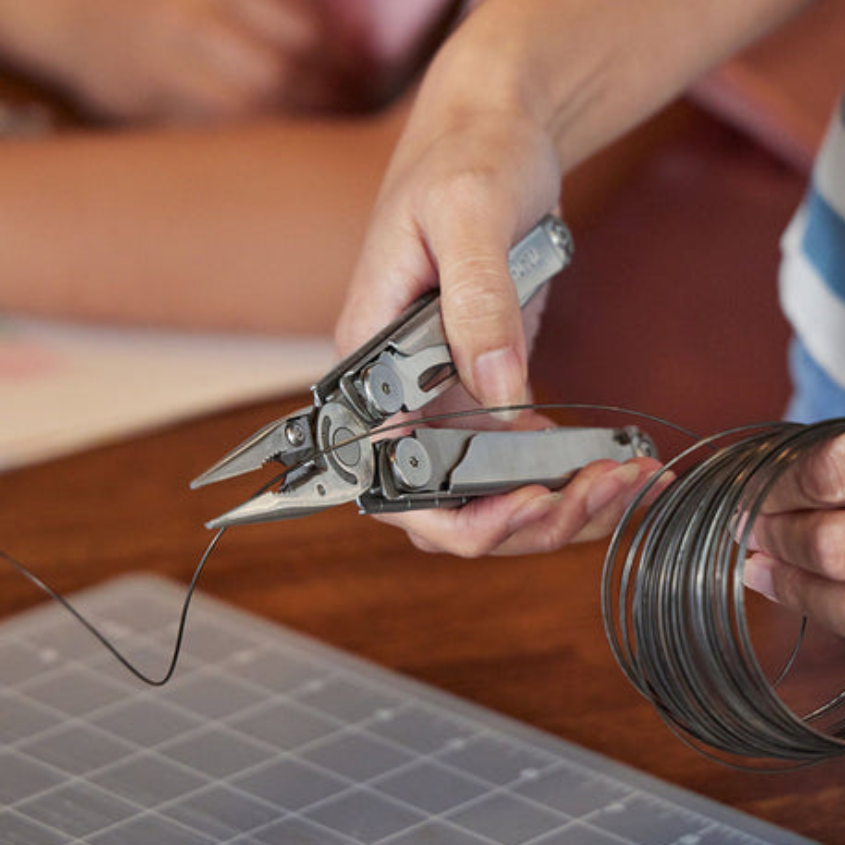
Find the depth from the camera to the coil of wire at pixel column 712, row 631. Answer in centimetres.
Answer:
68.4 cm
